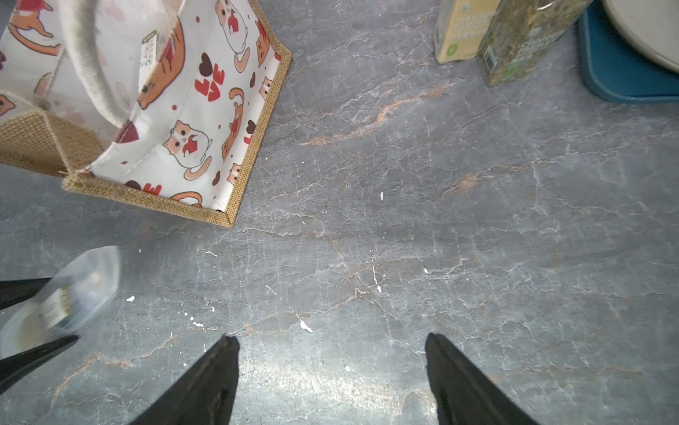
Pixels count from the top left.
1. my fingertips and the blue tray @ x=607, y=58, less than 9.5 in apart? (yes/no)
No.
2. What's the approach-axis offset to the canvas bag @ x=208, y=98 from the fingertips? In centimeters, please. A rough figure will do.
Looks like 16 cm.
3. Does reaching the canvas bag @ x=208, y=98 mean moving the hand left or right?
Left, judging by the image.
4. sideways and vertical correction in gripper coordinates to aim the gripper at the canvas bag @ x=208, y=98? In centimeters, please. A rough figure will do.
It's 11 cm left and 8 cm up in the gripper's frame.
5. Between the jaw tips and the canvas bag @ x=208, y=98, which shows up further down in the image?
In the image, the jaw tips appear further down.
